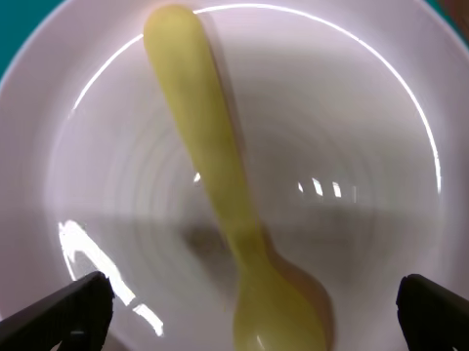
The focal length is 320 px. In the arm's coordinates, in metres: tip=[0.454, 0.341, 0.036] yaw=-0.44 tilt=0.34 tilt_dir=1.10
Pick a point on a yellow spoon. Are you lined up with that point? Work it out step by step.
Yellow spoon: at (223, 190)
Spot straight below the gripper: (253, 252)
Gap right in the image ~ -0.012 m
Gap up in the image ~ 0.025 m
Image right, in the arm's axes = (cos(yaw), sin(yaw)) = (cos(-0.44), sin(-0.44)) = (0.905, -0.426)
Image up, in the arm's axes = (-sin(yaw), cos(yaw)) = (0.426, 0.905)
Move = gap right * image right + gap up * image up = -0.012 * (0.905, -0.426) + 0.025 * (0.426, 0.905) = (0.000, 0.028) m
New position = tip + move = (0.454, 0.341) + (0.000, 0.028) = (0.454, 0.369) m
Length of the move = sqrt(0.000**2 + 0.028**2) = 0.028 m
Lined up (within 0.02 m)? 0.028 >= 0.02, so no
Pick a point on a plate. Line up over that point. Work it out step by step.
Plate: at (384, 146)
Spot straight below the gripper: (253, 252)
Gap right in the image ~ 0.051 m
Gap up in the image ~ 0.044 m
Image right, in the arm's axes = (cos(yaw), sin(yaw)) = (cos(-0.44), sin(-0.44)) = (0.905, -0.426)
Image up, in the arm's axes = (-sin(yaw), cos(yaw)) = (0.426, 0.905)
Move = gap right * image right + gap up * image up = 0.051 * (0.905, -0.426) + 0.044 * (0.426, 0.905) = (0.065, 0.018) m
New position = tip + move = (0.454, 0.341) + (0.065, 0.018) = (0.519, 0.359) m
Length of the move = sqrt(0.065**2 + 0.018**2) = 0.067 m
Lined up to begin with (within 0.02 m)? 0.067 >= 0.02, so no
